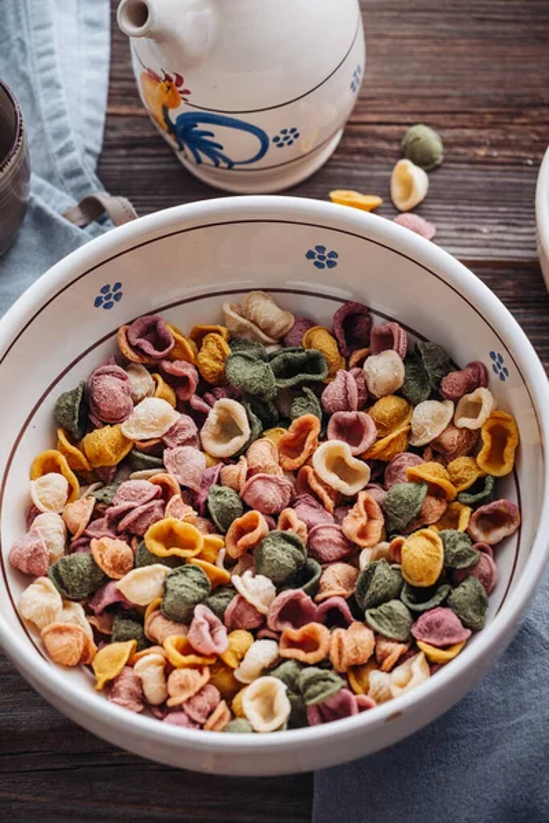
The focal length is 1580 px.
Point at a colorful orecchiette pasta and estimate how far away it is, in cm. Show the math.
Location: (265, 517)
Endpoints: (22, 575), (512, 456)
Apparent span = √((512 − 22)² + (575 − 456)²) = 504 px
Real span ≈ 20.0 cm
Depth = focal length × real span / apparent span = 1580 × 20.0 / 504 = 62.7 cm
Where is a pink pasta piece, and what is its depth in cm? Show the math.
Location: (109, 395)
Endpoints: (109, 365), (110, 423)
Apparent span = √((110 − 109)² + (423 − 365)²) = 58 px
Real span ≈ 2.3 cm
Depth = focal length × real span / apparent span = 1580 × 2.3 / 58 = 62.7 cm
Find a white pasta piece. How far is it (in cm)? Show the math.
Location: (266, 704)
Endpoints: (265, 678), (266, 730)
Apparent span = √((266 − 265)² + (730 − 678)²) = 52 px
Real span ≈ 1.9 cm
Depth = focal length × real span / apparent span = 1580 × 1.9 / 52 = 57.7 cm
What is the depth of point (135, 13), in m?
0.646
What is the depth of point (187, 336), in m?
0.677
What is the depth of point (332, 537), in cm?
62.2
